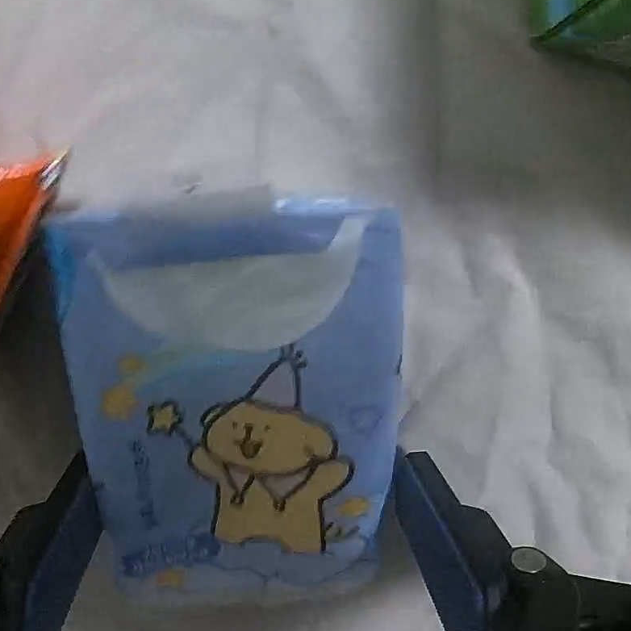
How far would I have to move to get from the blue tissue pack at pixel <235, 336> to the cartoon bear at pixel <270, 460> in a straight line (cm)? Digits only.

2.5

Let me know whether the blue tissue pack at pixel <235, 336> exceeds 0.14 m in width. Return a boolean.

false

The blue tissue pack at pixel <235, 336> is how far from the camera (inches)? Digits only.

3.4

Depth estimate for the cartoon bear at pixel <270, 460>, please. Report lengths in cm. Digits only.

9.2

